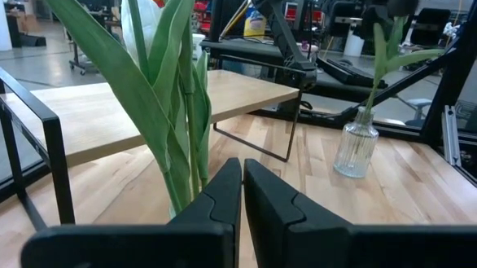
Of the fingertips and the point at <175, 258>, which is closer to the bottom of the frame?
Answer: The point at <175, 258>.
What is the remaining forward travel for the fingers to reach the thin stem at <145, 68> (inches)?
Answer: Approximately 1.4 in.
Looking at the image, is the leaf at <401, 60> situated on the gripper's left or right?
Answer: Right.
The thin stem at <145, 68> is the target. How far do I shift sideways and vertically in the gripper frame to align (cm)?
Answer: Left by 4.6 cm; up by 3.7 cm.
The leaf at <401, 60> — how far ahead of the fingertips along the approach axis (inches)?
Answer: Approximately 13.3 in.
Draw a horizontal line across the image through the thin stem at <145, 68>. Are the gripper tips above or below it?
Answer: Below.
